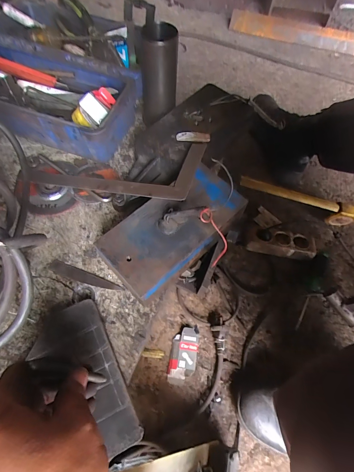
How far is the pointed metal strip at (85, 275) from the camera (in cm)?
32.3
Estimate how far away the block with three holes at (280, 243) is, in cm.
67.1
